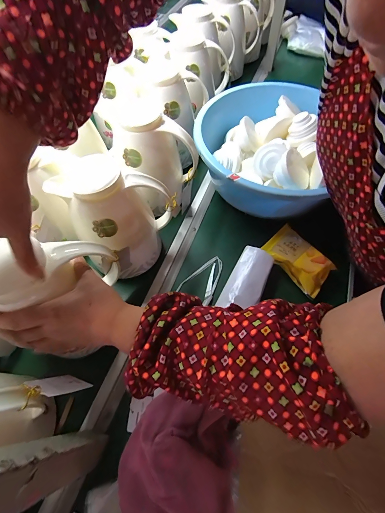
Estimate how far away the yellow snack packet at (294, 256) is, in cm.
51.5
